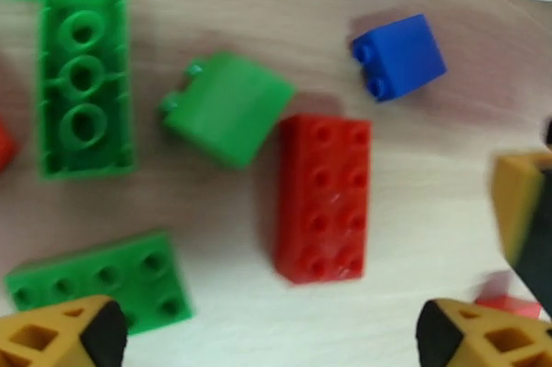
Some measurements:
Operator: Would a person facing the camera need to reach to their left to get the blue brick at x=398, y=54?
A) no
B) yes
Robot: B
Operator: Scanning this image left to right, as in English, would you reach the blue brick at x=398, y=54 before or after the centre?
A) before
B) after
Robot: B
